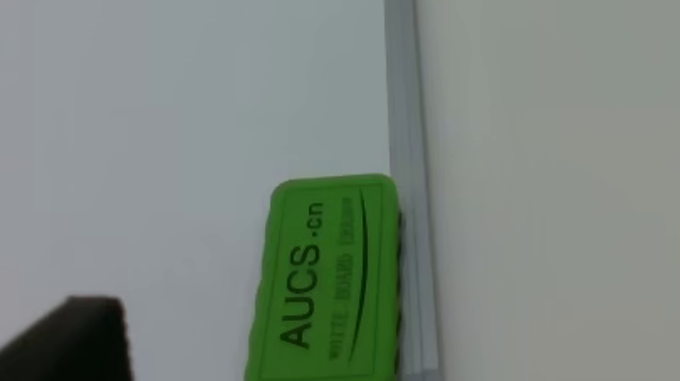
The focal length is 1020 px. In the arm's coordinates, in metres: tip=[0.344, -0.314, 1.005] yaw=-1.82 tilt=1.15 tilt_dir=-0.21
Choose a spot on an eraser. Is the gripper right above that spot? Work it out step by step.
Eraser: at (328, 296)
Spot straight below the gripper: below the picture
Error right in the picture ≈ -0.066 m
Error up in the picture ≈ 0.162 m
Picture right, in the arm's axes = (cos(yaw), sin(yaw)) = (cos(-1.82), sin(-1.82)) = (-0.247, -0.969)
Picture up, in the arm's axes = (-sin(yaw), cos(yaw)) = (0.969, -0.247)
Move = error right × picture right + error up × picture up = -0.066 × (-0.247, -0.969) + 0.162 × (0.969, -0.247) = (0.173, 0.024) m
Goal = tip + move = (0.344, -0.314) + (0.173, 0.024) = (0.517, -0.290) m
Distance to move = √(0.173² + 0.024²) = 0.175 m
Lined up (within 0.02 m)? 0.175 ≥ 0.02, so no
